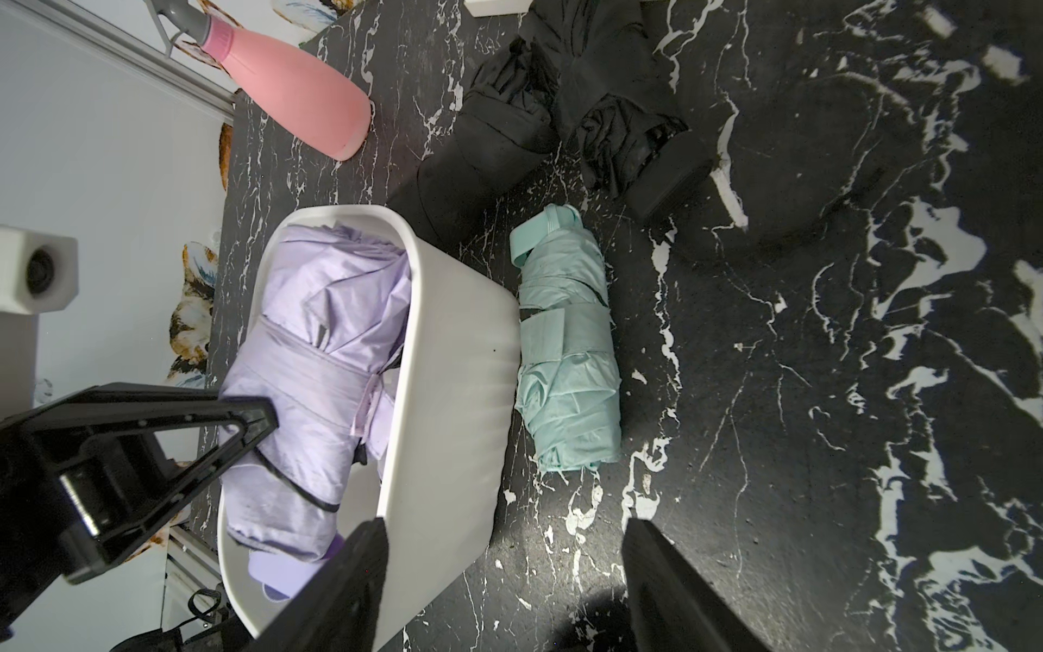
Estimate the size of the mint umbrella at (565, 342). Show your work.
Actual span ≈ 16.4 cm
Edge pixels: (562, 206), (569, 470)
Span in pixels = √((569 − 562)² + (470 − 206)²) = 264 px
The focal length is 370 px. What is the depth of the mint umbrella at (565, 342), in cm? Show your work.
Distance from the camera = focal length × actual span ÷ span in pixels = 370 × 16.4 ÷ 264 = 23.0 cm
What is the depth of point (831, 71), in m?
0.207
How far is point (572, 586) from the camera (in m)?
0.259
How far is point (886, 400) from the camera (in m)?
0.184
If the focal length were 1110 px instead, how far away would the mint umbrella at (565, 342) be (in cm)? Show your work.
Distance from the camera = focal length × actual span ÷ span in pixels = 1110 × 16.4 ÷ 264 = 69.0 cm
